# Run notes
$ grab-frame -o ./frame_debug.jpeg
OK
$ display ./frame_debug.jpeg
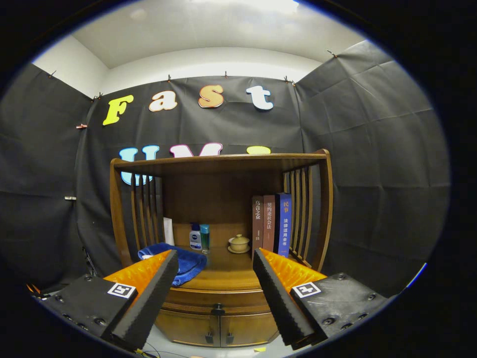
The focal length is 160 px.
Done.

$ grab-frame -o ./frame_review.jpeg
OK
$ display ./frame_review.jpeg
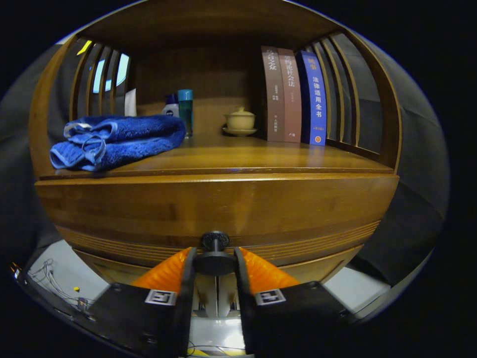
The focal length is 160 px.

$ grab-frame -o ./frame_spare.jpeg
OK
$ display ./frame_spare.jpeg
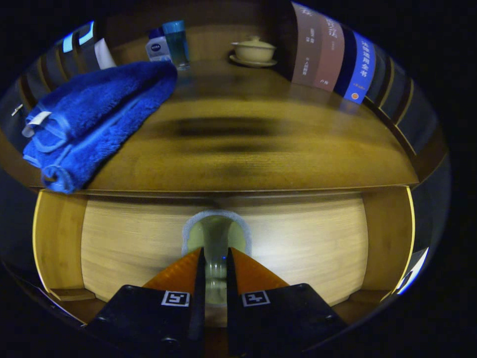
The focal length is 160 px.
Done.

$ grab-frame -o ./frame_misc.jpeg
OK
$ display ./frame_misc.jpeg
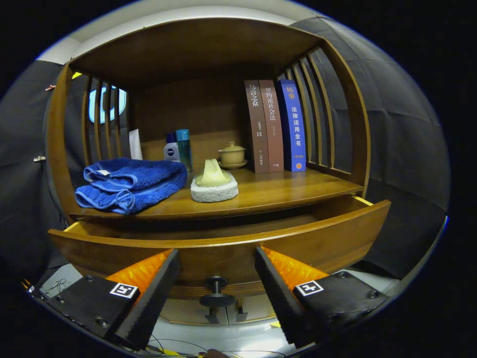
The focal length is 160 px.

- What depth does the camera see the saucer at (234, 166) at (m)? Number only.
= 0.44
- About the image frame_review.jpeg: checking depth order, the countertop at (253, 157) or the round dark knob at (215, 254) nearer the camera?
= round dark knob
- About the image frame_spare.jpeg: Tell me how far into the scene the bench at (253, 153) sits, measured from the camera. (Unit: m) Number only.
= 0.11
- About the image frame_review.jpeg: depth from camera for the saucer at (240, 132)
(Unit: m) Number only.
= 0.36
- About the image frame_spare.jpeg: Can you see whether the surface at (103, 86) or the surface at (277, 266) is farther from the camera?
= surface at (277, 266)
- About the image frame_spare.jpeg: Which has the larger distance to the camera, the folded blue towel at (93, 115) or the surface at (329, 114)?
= surface at (329, 114)
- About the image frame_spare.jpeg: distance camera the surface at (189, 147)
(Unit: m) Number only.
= 0.11
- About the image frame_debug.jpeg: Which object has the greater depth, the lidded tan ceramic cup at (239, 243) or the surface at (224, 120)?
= surface at (224, 120)
